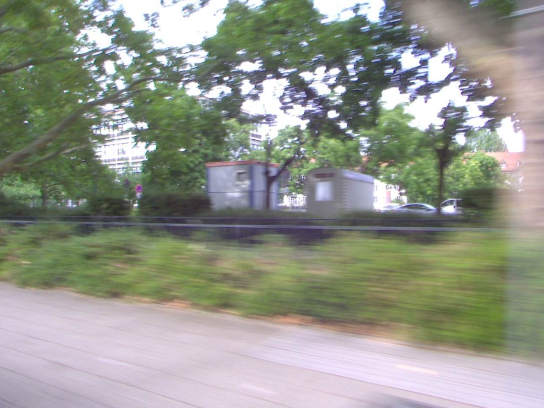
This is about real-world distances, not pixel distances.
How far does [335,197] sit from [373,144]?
7.59 metres

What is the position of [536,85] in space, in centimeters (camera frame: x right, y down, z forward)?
(250, -108, 390)

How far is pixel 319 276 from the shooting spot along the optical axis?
4562 millimetres

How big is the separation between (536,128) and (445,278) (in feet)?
5.26

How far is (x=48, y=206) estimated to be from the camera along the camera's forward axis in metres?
23.4

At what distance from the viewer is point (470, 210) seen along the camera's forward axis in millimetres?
10500

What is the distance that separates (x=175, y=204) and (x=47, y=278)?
8.53 meters

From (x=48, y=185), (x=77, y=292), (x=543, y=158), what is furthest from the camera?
(x=48, y=185)

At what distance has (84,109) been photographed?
1234cm

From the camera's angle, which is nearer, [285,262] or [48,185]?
[285,262]

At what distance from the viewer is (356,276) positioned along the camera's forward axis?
4.40 m

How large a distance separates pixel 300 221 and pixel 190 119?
7317mm

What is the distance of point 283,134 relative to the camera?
56.5 meters

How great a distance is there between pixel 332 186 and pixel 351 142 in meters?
3.28

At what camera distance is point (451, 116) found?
60.3 ft

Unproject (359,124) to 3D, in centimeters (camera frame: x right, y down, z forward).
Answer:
(439, -381, 2096)

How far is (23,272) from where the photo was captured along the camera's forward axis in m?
7.78

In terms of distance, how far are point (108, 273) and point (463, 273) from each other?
5186 millimetres

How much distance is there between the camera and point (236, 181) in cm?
2183

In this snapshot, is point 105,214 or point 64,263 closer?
point 64,263

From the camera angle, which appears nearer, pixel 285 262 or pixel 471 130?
pixel 285 262

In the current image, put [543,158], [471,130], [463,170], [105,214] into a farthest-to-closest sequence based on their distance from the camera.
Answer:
[463,170] > [105,214] > [471,130] > [543,158]

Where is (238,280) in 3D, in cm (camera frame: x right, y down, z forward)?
(-43, 95, 552)
